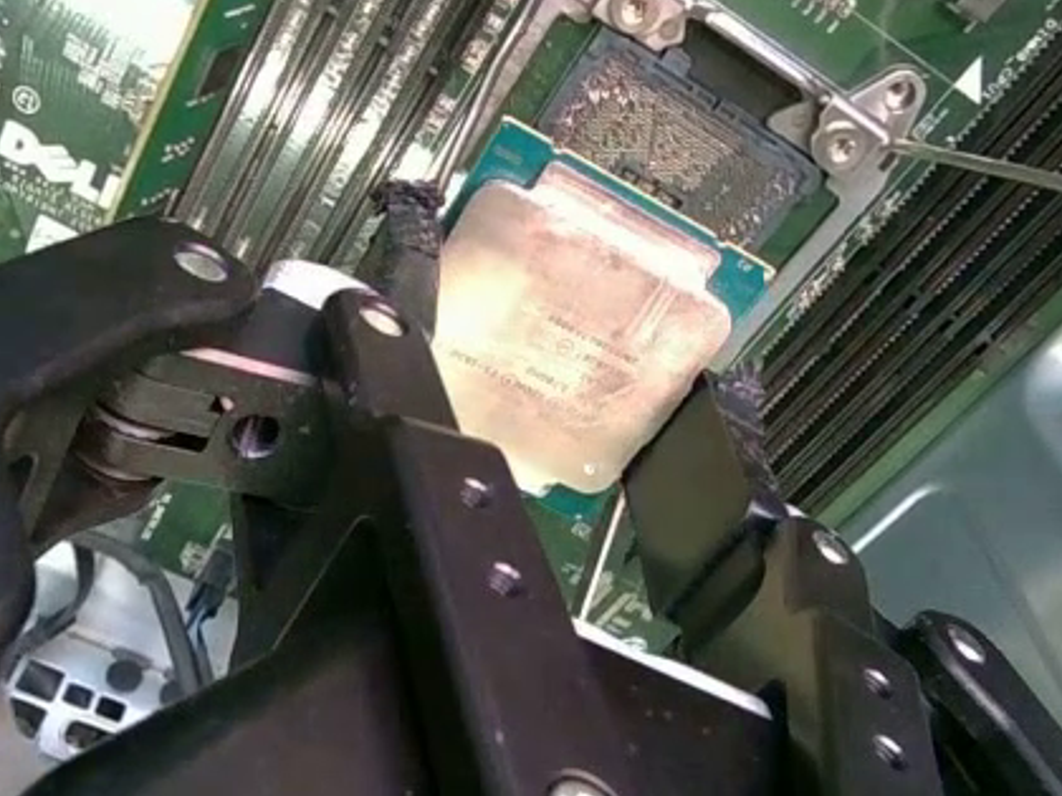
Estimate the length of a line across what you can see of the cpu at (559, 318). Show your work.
Real size ≈ 4.3 cm
Edge pixels: (443, 239), (679, 400)
Size in the image = √((679 - 443)² + (400 - 239)²) = 286 px
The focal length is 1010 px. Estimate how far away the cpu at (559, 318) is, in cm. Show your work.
Depth = focal length · real size / size in the image = 1010 · 4.3 / 286 = 15.2 cm
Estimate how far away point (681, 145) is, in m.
0.19
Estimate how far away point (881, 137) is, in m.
0.18
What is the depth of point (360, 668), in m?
0.07
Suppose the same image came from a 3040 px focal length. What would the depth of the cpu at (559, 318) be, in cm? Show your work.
Depth = focal length · real size / size in the image = 3040 · 4.3 / 286 = 45.7 cm
